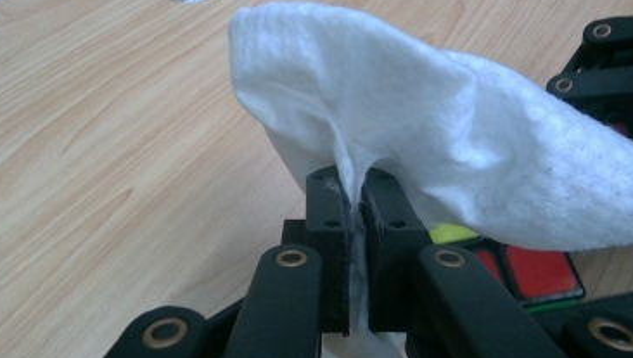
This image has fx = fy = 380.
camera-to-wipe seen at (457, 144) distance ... 8.4 cm.
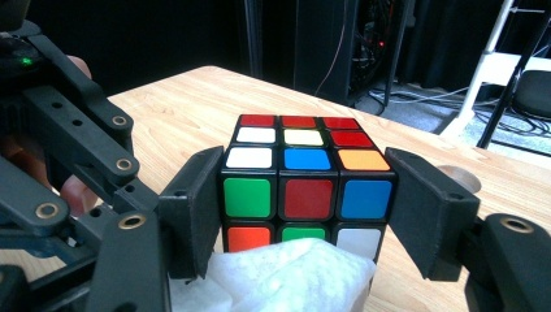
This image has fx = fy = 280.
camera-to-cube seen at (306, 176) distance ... 7.7 cm.
